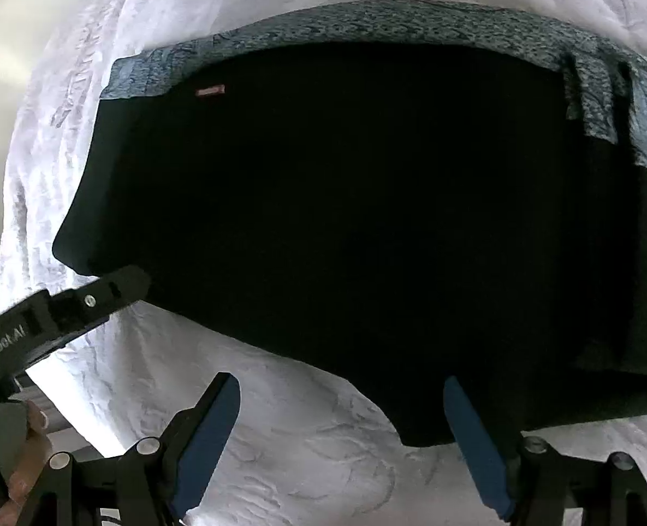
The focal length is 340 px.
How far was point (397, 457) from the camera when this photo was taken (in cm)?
13.1

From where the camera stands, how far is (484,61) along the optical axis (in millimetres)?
118

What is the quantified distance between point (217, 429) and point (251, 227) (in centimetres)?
9.0

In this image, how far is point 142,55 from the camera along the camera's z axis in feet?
0.669

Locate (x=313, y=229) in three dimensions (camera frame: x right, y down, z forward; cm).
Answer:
(-0.4, -1.4, 14.1)

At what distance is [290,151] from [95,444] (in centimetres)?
27.7

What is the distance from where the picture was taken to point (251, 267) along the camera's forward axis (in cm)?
15.0

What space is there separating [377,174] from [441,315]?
61mm

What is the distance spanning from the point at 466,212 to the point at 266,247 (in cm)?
8.5

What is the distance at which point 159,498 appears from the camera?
5.4 centimetres

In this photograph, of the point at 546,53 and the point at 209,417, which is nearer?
the point at 209,417

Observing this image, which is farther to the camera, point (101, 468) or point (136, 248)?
point (136, 248)

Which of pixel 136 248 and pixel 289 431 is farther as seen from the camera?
pixel 136 248

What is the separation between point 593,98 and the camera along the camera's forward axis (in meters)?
0.099

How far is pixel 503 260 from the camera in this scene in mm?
112

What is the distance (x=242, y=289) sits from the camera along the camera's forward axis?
0.152 metres

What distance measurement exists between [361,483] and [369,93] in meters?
0.180

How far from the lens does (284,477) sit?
0.152 m

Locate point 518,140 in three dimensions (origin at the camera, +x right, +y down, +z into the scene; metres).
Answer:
(0.076, -0.051, 0.112)

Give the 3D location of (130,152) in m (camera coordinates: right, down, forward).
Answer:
(-0.131, -0.077, 0.194)

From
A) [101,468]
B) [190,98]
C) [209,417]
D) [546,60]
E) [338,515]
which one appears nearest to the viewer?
[101,468]

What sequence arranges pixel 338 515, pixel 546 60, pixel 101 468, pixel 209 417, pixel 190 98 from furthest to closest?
1. pixel 190 98
2. pixel 338 515
3. pixel 546 60
4. pixel 209 417
5. pixel 101 468

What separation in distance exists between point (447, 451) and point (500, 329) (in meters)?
0.060
